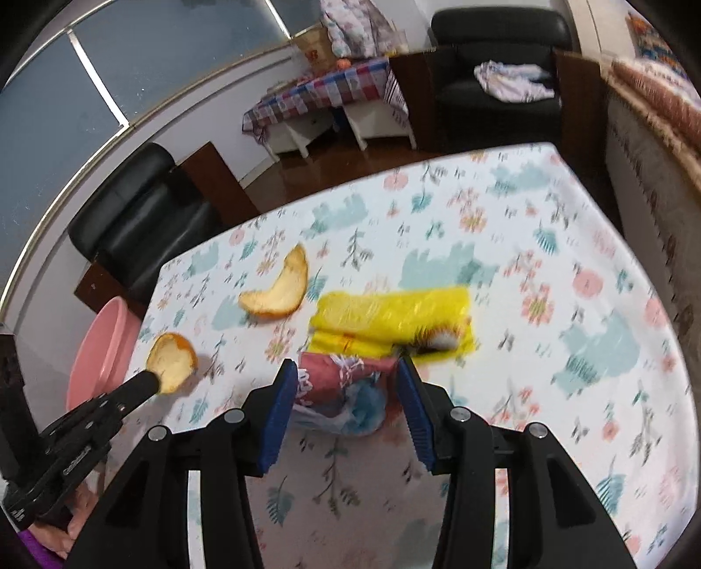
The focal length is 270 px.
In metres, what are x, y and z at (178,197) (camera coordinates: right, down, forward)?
(-0.953, -0.557, 1.226)

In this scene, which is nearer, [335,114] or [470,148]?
[470,148]

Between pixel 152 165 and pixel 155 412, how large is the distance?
1620 millimetres

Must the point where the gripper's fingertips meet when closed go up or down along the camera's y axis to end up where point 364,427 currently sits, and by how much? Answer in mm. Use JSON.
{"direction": "down", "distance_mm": 26}

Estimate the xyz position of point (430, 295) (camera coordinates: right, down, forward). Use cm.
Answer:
(4.3, 0.0, 13.8)

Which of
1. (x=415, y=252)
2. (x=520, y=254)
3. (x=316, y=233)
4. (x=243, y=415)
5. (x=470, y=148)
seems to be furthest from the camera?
(x=470, y=148)

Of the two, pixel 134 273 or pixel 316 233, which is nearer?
pixel 316 233

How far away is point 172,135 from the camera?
1288 millimetres

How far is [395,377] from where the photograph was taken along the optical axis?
0.396ft

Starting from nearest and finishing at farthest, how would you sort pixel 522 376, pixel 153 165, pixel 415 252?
pixel 522 376, pixel 415 252, pixel 153 165

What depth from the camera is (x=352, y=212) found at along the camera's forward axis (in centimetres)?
23.8

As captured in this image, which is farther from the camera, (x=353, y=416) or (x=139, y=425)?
(x=139, y=425)

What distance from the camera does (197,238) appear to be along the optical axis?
1.05m

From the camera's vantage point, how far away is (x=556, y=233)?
147mm

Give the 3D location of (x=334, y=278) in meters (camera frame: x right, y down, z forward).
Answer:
(-0.011, -0.014, 0.203)

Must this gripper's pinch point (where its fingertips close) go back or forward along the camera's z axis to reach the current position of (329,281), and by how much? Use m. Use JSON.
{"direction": "forward", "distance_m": 0.073}

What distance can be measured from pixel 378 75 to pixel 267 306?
4.381 ft

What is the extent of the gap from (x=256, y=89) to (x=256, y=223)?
2.15 metres

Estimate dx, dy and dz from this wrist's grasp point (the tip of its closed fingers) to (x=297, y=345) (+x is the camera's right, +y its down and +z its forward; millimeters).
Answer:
(-36, -3, 50)

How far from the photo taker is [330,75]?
109.9cm

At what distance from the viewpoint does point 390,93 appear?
0.99 metres

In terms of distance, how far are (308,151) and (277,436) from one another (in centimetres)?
213.1

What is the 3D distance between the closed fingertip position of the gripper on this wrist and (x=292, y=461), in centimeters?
6.7

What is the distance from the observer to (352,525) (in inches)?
3.87

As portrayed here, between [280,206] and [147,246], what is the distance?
2.523ft

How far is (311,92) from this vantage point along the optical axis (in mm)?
1220

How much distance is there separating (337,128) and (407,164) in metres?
1.06
